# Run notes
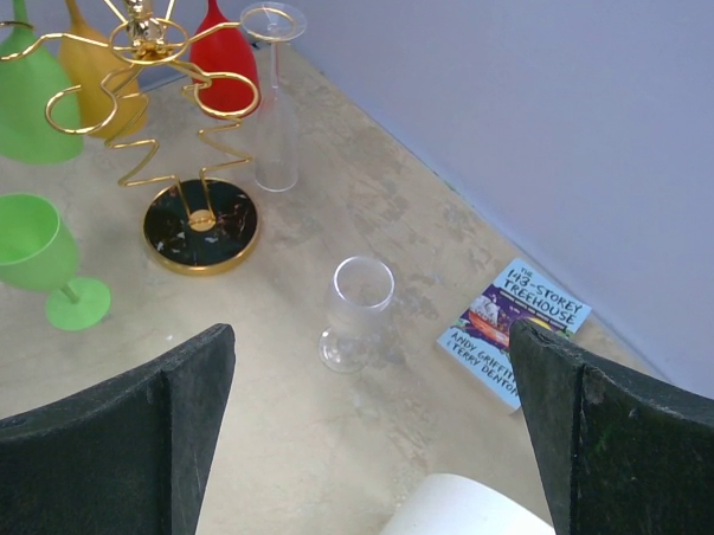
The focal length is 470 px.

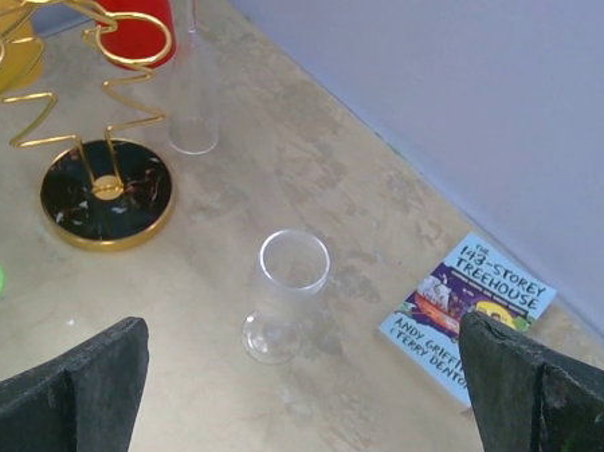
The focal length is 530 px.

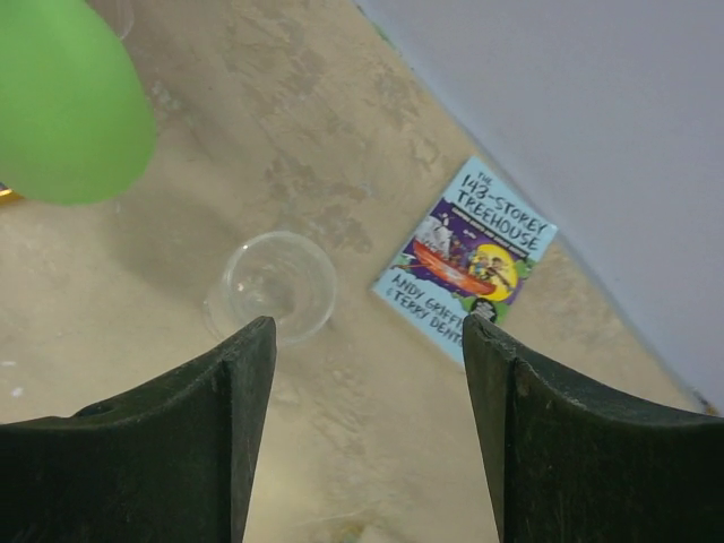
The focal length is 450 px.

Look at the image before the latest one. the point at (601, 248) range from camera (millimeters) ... 604
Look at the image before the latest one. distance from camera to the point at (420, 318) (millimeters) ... 605
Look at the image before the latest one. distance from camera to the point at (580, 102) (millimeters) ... 545
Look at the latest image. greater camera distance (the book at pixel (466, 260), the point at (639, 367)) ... point at (639, 367)
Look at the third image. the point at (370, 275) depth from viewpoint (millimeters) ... 443
